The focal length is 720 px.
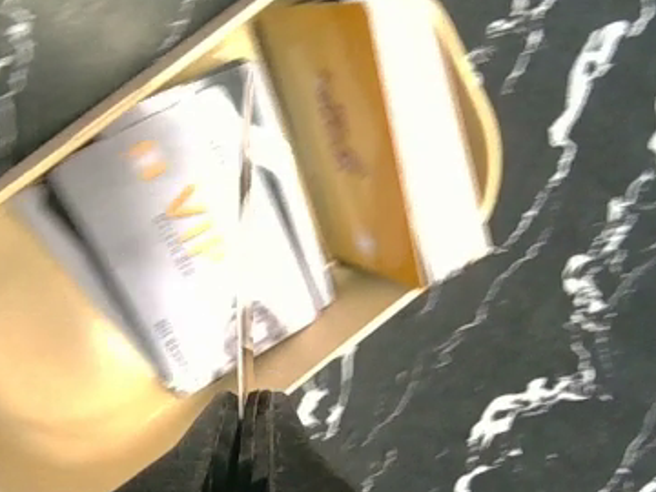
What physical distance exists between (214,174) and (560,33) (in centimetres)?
15.0

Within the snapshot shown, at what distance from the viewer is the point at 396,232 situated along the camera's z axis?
21.9cm

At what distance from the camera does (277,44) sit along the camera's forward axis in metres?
0.227

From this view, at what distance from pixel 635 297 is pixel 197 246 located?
0.211 m

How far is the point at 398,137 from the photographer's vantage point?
7.94 inches

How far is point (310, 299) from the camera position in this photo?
24.6 cm

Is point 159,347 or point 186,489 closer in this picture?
point 186,489

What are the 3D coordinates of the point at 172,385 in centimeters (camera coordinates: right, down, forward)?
(-5.2, 4.6, 23.3)

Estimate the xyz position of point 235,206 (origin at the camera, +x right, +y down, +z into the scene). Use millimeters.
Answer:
(-29, -12, 229)

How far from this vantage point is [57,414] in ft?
0.764

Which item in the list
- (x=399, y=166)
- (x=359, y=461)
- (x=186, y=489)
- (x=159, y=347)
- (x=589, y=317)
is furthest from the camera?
(x=589, y=317)

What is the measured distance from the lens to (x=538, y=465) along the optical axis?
1.094ft

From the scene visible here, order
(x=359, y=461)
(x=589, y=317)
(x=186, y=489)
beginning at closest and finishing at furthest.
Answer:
(x=186, y=489) → (x=359, y=461) → (x=589, y=317)

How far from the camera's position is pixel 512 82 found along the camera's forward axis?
0.928 feet

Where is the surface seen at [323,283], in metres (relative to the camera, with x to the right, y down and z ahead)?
(-0.002, 0.013, 0.247)

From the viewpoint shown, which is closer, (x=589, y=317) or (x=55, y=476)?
(x=55, y=476)

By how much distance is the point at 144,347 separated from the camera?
0.752ft

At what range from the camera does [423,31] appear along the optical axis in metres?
0.198

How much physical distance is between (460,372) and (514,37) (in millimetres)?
133

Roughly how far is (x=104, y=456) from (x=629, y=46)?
0.837 feet

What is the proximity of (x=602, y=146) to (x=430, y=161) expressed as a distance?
0.130 m

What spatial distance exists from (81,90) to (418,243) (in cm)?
11.3
